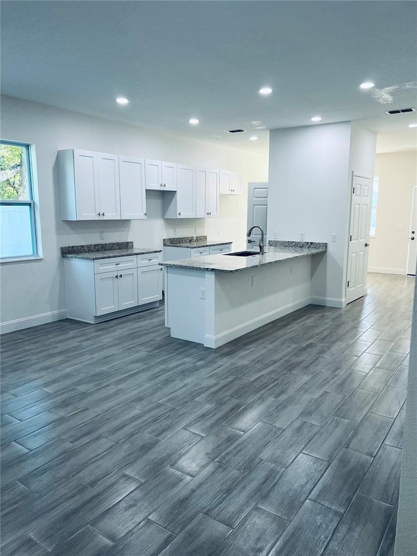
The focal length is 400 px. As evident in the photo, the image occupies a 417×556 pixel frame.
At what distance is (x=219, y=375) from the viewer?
362cm

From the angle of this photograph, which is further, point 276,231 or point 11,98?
point 276,231

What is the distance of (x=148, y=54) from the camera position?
3250mm

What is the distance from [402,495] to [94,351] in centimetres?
396

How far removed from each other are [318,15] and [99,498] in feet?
10.4

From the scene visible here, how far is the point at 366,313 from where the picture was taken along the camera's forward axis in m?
5.83

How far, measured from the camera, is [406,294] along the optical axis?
7.12 m

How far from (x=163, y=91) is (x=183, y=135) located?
2.78 m

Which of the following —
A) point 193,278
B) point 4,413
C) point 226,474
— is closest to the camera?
point 226,474

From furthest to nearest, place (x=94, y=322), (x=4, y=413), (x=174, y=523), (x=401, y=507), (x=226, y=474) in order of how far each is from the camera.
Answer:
(x=94, y=322) > (x=4, y=413) > (x=226, y=474) > (x=174, y=523) > (x=401, y=507)

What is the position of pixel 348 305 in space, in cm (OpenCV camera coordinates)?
(224, 44, 635)

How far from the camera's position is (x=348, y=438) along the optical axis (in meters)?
2.64

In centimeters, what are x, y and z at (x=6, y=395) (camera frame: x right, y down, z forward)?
(-165, 96, 323)

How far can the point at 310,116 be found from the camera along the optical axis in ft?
17.6

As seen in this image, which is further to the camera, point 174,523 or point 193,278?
point 193,278

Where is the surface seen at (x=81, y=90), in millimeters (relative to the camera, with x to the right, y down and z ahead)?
(-1379, -2034, 4316)

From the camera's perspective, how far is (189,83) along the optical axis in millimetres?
3979

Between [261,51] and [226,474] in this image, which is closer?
[226,474]

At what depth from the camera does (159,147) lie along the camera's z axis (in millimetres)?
6762

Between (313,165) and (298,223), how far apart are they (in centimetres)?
90

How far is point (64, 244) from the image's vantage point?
543 cm

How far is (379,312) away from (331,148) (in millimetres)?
2544

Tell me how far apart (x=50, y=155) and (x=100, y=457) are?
4.09 meters
